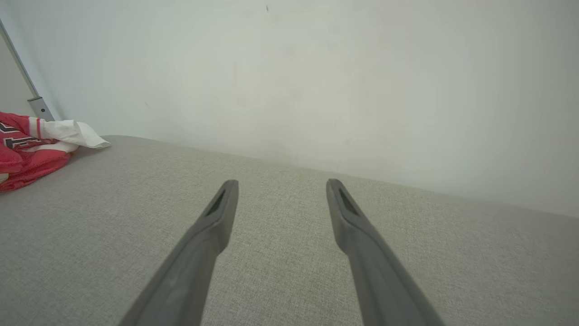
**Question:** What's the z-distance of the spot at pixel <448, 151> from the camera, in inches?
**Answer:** It's 15.9 in away.

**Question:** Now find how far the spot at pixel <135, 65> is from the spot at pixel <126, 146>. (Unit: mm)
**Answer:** 254 mm or so.

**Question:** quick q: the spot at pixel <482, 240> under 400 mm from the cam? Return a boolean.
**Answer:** True

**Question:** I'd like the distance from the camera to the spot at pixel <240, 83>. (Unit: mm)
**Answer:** Roughly 479 mm from the viewpoint.

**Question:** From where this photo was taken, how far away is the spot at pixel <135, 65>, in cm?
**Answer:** Around 55.3 cm.

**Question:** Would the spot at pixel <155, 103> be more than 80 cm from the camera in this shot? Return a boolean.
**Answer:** False

